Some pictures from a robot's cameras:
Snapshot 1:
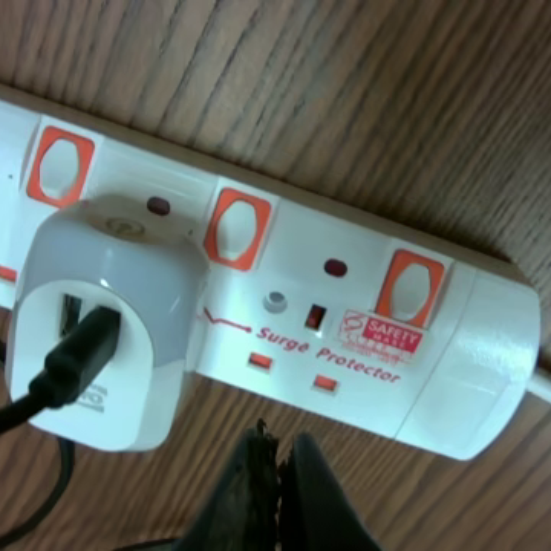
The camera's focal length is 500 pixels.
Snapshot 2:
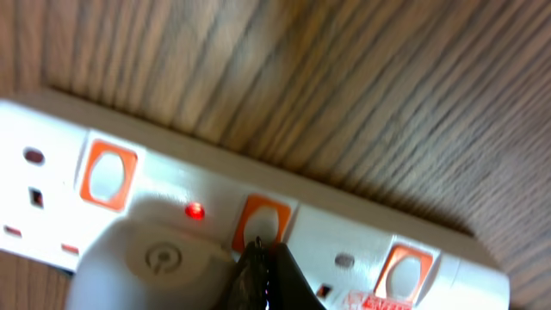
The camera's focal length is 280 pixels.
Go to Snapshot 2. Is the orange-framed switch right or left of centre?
Left
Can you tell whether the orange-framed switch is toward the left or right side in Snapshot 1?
Right
